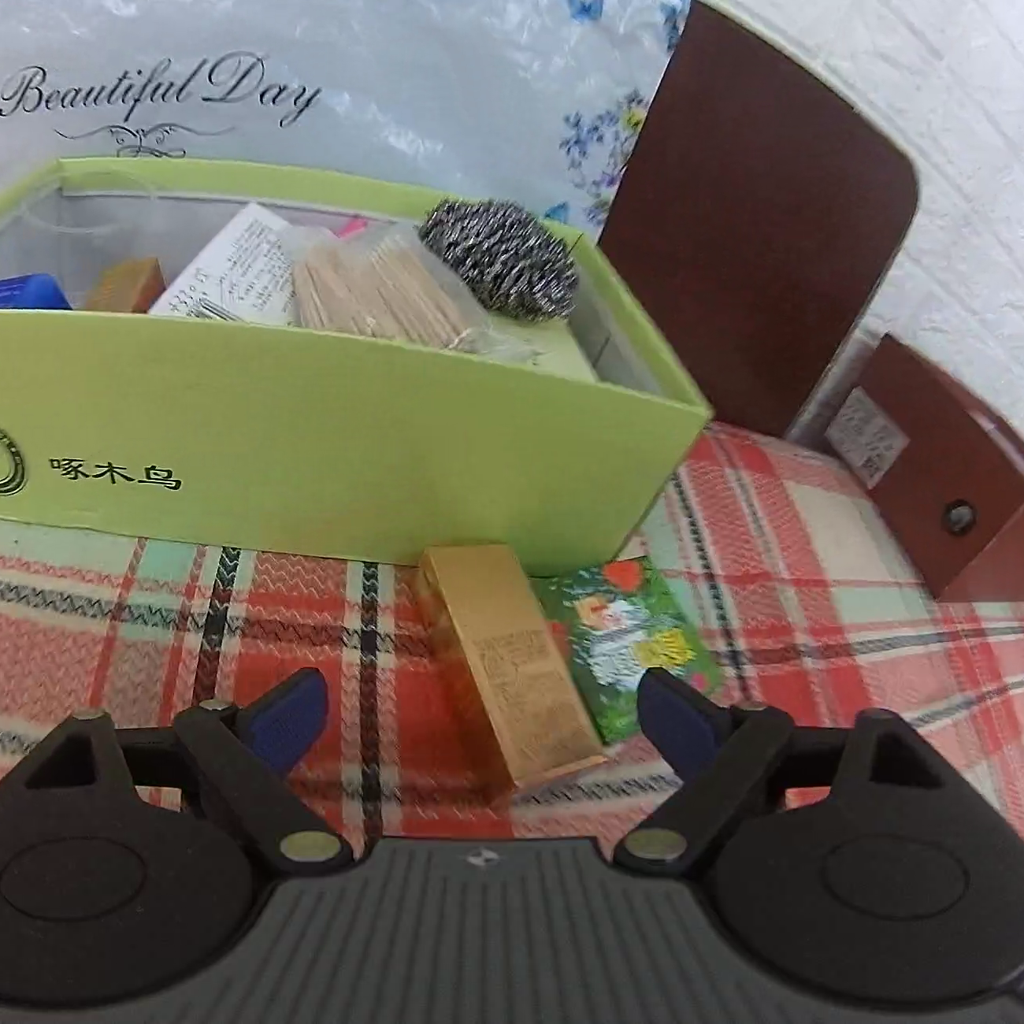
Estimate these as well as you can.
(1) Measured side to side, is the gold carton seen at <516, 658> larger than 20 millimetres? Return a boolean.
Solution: True
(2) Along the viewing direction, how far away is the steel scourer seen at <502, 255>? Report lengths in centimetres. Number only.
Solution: 20.2
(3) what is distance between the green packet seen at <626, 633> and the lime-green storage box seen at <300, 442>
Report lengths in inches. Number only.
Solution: 5.0
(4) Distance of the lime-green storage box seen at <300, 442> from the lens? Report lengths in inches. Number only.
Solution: 6.3
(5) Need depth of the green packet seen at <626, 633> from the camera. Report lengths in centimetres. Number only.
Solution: 20.0
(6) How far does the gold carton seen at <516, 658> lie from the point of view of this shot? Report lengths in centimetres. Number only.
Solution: 17.4
